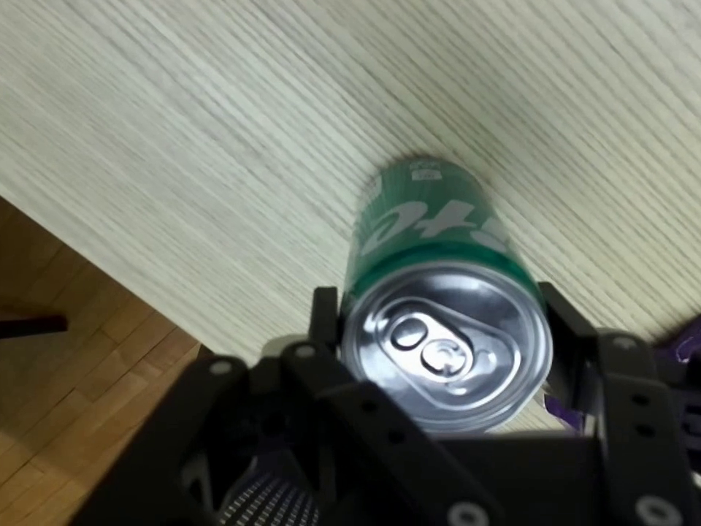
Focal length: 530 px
> please estimate depth for the surface at (142, 411)
I need it in cm. Roughly is fine. Spell it out.
one hundred thirty-one centimetres
> I need to know which is nearer the camera, the surface at (423, 183) or the surface at (209, 406).
the surface at (209, 406)
> How far from the camera would you say the surface at (345, 61) is? I need it in cm. Roughly is fine. Spell it out.
twenty-one centimetres
> Depth reading at the surface at (206, 169)? I need it in cm. Roughly is fine. Spell it out.
twenty-three centimetres
> Less than 20 centimetres from the camera: is that where the surface at (399, 333) is? Yes or no?
yes
